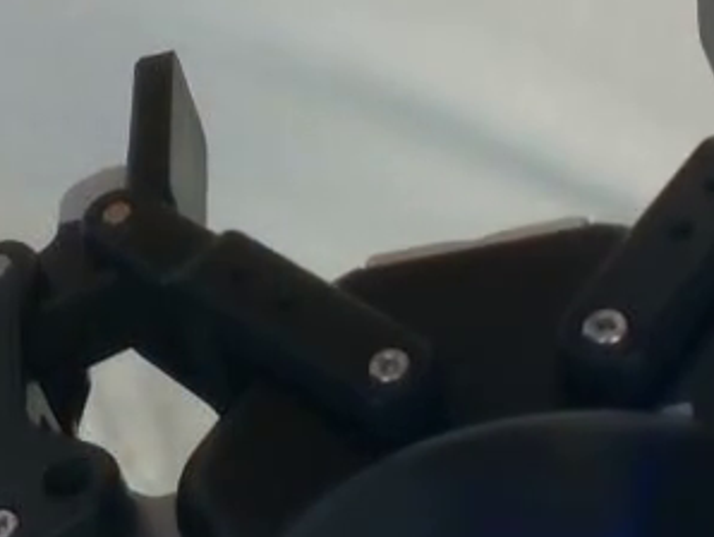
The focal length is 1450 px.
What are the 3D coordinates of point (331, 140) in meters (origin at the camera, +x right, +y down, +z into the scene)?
(-0.010, -0.052, 0.588)

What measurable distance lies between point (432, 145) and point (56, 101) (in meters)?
0.158

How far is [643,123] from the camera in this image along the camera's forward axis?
0.625m

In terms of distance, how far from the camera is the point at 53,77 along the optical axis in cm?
53.1

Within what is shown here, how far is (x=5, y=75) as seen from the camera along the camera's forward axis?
20.67 inches

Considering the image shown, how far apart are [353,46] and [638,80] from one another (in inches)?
4.99

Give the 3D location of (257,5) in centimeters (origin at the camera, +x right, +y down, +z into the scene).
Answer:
(-3.6, -9.6, 53.1)

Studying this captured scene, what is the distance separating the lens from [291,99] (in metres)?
0.567

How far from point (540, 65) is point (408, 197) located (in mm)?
80

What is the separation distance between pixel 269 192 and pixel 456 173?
0.081 meters

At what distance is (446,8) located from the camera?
554 millimetres

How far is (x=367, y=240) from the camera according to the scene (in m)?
0.634

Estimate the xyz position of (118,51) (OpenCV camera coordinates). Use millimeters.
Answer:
(-88, -80, 530)

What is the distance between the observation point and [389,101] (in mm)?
581

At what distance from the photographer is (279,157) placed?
58.7 cm

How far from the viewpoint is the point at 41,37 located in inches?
20.36

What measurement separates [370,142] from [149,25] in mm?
113
